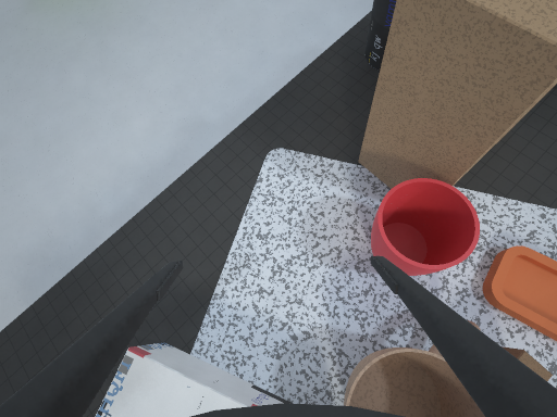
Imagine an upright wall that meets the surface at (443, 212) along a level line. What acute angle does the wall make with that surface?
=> approx. 4°
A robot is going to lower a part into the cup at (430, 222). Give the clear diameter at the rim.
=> approx. 0.06m
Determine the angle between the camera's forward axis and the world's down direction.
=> approx. 22°
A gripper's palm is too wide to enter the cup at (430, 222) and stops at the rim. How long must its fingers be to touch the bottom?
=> approx. 0.08m
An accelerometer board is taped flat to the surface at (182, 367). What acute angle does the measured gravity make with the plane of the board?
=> approx. 1°
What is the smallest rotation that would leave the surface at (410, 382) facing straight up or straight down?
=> approx. 0°
